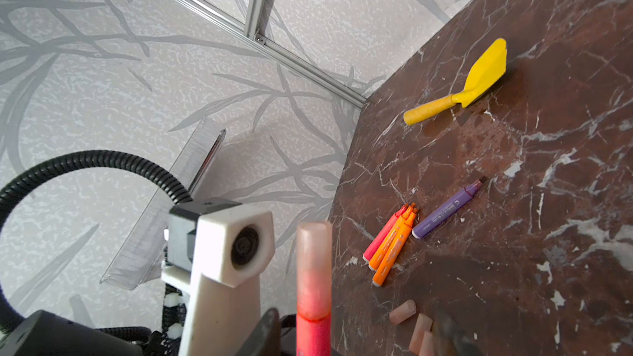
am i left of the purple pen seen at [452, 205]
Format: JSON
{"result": true}
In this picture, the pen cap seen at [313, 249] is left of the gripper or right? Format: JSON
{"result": "left"}
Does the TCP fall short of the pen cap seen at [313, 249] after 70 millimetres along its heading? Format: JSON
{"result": false}
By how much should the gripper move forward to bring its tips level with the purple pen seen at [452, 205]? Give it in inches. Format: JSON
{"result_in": 8.8}
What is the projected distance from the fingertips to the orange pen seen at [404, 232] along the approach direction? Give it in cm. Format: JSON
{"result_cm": 26.6}
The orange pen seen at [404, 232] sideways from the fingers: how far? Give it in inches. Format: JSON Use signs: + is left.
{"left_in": -3.1}
